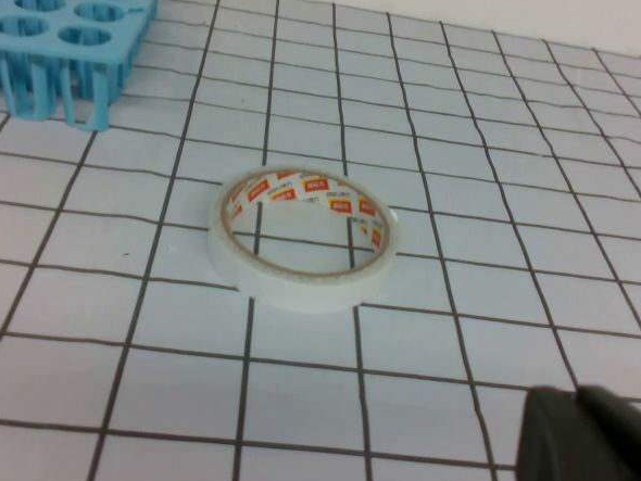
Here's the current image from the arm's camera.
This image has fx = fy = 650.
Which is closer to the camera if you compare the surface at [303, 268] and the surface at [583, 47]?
surface at [303, 268]
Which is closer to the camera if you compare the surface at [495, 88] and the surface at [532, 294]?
surface at [532, 294]
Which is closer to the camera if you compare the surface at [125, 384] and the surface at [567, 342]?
surface at [125, 384]
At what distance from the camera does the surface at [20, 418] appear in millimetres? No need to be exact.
226
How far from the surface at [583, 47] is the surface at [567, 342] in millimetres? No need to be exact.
409
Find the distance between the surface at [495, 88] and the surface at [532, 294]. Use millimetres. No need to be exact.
236
